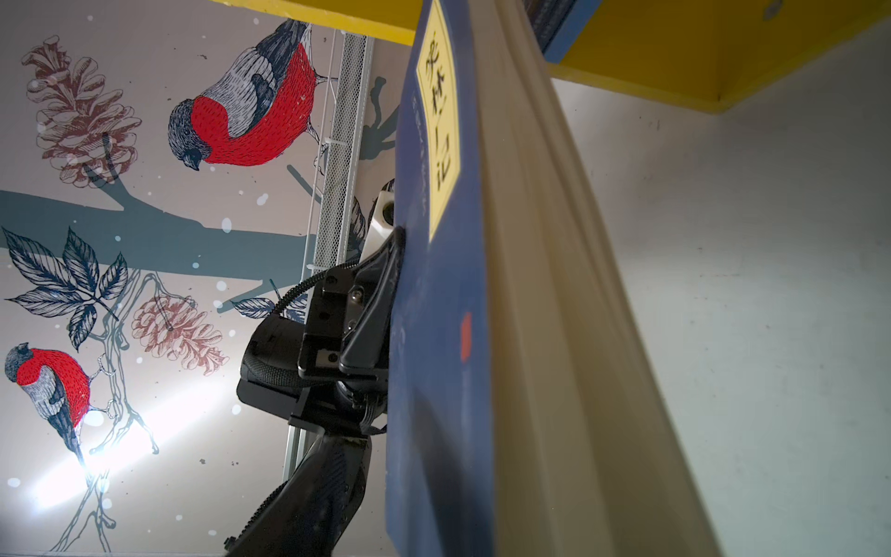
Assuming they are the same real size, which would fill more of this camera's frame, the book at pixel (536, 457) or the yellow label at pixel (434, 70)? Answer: the book
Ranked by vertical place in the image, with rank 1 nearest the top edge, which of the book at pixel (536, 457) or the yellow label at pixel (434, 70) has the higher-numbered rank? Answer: the book
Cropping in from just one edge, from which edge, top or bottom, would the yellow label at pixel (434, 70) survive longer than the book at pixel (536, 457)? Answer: bottom
